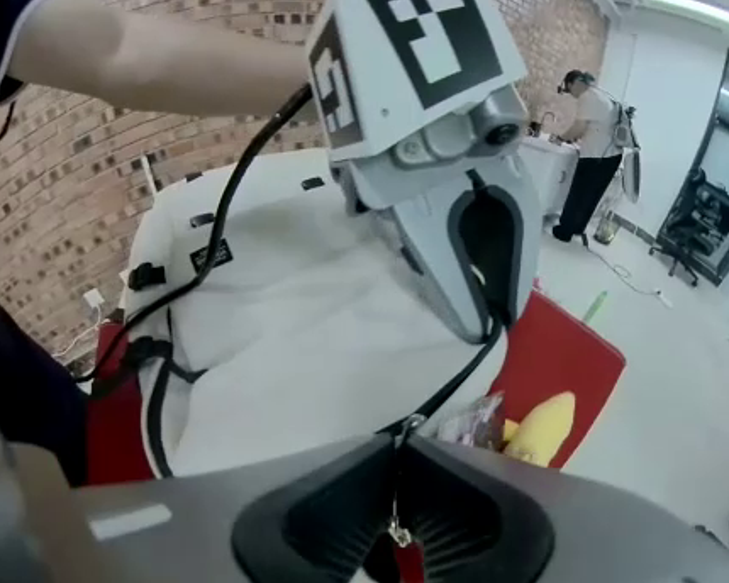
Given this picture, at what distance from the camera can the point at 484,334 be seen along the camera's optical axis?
0.466 feet

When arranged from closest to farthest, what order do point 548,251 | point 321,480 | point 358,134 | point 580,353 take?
point 321,480
point 358,134
point 580,353
point 548,251

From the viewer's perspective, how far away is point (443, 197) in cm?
11.9

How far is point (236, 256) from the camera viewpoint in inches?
11.02

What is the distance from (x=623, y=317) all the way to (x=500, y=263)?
1.889m

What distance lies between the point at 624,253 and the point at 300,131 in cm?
288.3

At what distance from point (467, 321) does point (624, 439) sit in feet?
4.543

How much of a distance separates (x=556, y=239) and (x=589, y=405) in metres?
2.287

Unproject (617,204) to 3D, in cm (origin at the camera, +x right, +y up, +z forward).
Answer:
(268.3, 103.0, 190.6)

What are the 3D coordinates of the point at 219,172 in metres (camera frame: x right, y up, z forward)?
(-0.215, 0.175, 0.343)

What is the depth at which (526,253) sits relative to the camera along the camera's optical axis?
13.9 centimetres

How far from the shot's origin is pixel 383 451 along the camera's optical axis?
0.090m

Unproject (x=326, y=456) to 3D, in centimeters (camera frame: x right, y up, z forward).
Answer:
(-1.5, -5.8, 8.1)

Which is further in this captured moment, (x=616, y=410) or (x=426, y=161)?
(x=616, y=410)

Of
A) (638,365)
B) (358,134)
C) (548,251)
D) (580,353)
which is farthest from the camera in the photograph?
(548,251)

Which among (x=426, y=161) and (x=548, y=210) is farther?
(x=548, y=210)

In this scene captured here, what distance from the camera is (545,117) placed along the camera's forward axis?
5.868 ft

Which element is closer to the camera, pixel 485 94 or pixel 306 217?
pixel 485 94

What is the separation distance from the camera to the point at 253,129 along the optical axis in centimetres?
105.4

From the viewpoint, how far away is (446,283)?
128mm

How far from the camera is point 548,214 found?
1942mm

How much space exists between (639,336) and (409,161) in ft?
6.429

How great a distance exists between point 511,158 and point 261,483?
0.183 m
